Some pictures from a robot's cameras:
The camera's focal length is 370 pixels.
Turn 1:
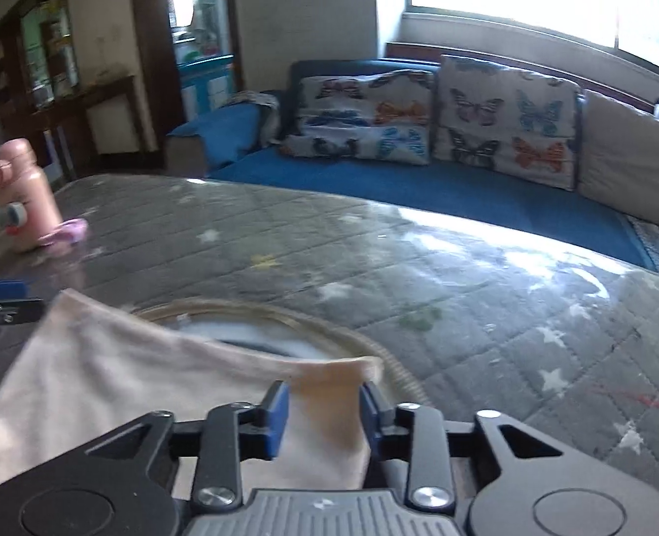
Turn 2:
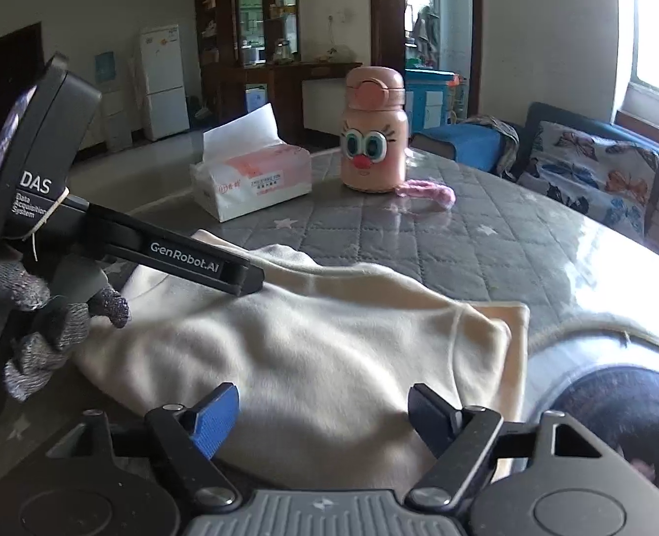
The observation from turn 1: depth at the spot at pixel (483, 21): 68.4 in.
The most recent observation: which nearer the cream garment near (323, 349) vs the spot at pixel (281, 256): The cream garment near (323, 349).
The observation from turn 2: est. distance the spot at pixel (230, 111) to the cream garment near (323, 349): 170.2 in.
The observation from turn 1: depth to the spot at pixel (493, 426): 3.0 in.
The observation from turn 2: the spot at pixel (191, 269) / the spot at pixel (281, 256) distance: 4.8 in.
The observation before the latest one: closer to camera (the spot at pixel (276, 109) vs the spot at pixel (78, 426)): The spot at pixel (78, 426).
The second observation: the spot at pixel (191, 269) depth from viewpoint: 6.6 in.
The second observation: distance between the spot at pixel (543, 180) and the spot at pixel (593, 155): 11.6 in.
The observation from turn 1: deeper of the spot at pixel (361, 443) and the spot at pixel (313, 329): The spot at pixel (313, 329).
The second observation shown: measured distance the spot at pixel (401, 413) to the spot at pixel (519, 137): 70.8 in.
